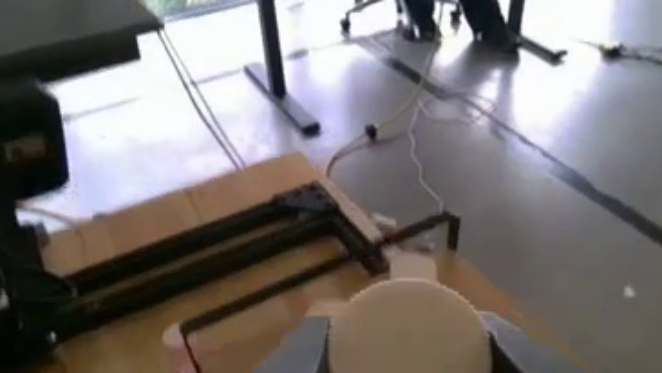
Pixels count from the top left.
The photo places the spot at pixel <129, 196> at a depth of 2.23 metres.
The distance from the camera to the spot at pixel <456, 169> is 2.23 metres.
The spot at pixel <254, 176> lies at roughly 0.77 metres from the camera.
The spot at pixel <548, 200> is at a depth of 2.04 metres.
